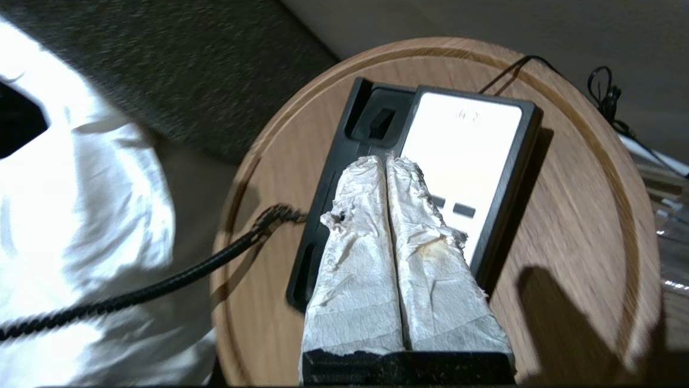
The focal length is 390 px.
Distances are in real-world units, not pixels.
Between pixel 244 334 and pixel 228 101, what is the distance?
0.358 m

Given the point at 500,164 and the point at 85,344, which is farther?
the point at 85,344

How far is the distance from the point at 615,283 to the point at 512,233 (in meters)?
0.067

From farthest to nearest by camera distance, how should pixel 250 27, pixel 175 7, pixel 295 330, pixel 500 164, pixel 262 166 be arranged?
1. pixel 250 27
2. pixel 175 7
3. pixel 262 166
4. pixel 295 330
5. pixel 500 164

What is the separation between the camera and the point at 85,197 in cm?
50.9

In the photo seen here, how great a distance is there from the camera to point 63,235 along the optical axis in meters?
0.508

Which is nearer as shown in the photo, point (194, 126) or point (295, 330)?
point (295, 330)

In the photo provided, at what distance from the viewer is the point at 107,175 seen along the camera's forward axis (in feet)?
1.675

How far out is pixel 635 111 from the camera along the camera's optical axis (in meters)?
0.493

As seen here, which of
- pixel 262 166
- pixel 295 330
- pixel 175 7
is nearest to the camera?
pixel 295 330

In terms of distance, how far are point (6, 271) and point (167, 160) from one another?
273 mm

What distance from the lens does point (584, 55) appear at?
422 millimetres

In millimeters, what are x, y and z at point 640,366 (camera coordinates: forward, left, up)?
(214, -169, -98)

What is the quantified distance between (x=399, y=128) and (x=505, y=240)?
0.115 m

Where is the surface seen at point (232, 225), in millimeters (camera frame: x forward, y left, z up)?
(428, 123, -35)

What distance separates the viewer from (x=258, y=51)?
0.604 metres

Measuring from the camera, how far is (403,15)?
0.490m

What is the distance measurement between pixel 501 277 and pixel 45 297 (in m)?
0.580

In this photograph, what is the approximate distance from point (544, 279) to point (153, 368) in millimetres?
612

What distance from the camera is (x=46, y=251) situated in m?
0.508

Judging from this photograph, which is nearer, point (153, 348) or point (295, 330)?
point (295, 330)

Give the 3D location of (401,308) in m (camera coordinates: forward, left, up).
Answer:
(0.080, -0.012, -0.024)

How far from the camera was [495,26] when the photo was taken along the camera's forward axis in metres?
0.437
